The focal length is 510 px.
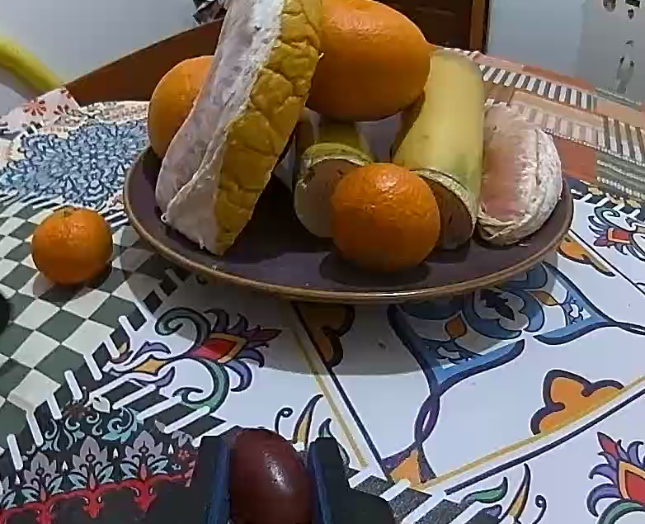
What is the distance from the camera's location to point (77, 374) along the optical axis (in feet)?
0.49

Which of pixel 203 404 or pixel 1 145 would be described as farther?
pixel 1 145

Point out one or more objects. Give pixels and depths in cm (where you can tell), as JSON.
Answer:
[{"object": "dark red oval fruit", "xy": [272, 482], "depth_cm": 10.4}, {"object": "big pomelo wedge", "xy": [243, 113], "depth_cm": 15.4}, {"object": "dark plate", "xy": [360, 278]}, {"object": "small mandarin", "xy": [71, 245], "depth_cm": 17.4}, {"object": "peeled segment", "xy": [520, 171], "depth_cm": 19.0}]

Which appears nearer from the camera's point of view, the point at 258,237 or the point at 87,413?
the point at 87,413

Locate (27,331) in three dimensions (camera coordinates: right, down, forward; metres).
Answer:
(-0.108, 0.023, 0.164)

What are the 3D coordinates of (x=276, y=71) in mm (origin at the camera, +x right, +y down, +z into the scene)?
(-13, -61, 156)

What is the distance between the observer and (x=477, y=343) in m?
0.16

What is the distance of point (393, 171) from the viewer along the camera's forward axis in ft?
0.54

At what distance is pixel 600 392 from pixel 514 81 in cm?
102.1

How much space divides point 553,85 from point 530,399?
1.09m

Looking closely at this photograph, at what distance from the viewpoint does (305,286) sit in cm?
15.0

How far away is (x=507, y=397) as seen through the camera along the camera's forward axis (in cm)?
14.4

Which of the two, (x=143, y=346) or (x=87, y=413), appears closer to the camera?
(x=87, y=413)

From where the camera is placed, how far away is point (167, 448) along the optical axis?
0.13 metres

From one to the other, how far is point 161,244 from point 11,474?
8.8 centimetres

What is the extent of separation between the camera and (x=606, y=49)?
1359mm

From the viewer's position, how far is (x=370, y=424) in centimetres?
13.6

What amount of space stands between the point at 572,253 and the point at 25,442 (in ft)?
0.73
